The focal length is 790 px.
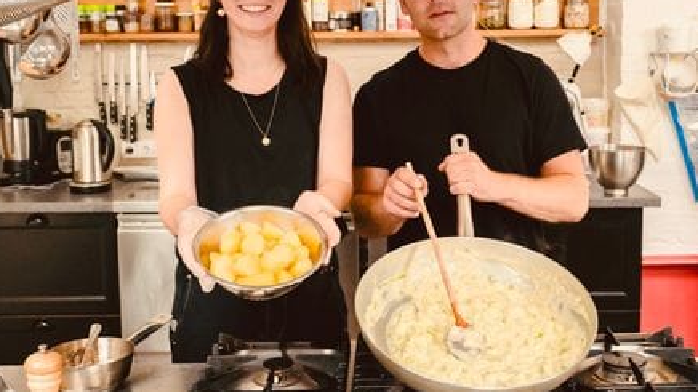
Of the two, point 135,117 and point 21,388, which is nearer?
point 21,388

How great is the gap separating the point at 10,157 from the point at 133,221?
765 millimetres

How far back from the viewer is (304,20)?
205cm

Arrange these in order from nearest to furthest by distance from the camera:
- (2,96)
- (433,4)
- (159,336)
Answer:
(433,4) < (2,96) < (159,336)

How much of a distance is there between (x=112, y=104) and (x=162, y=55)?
0.35 metres

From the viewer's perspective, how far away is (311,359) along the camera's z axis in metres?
1.51

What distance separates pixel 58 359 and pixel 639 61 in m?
3.02

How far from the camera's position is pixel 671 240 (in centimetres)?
363

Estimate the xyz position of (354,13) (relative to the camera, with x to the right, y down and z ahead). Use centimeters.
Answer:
(3, -87, 373)

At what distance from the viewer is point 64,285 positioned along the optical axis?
128 inches

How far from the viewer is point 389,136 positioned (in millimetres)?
2081

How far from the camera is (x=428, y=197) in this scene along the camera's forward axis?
6.73ft

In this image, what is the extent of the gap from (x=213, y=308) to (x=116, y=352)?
52cm

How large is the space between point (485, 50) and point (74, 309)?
206cm

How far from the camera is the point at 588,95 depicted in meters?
3.82

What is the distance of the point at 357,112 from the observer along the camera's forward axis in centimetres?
214

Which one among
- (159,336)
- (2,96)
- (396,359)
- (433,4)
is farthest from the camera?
(159,336)

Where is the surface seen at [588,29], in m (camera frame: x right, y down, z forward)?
(1.12, -0.78, 3.64)

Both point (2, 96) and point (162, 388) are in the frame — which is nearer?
point (162, 388)

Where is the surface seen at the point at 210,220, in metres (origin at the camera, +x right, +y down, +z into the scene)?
(-0.28, 0.05, 1.60)

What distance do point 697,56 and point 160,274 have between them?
250 centimetres

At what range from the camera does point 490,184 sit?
1777 millimetres
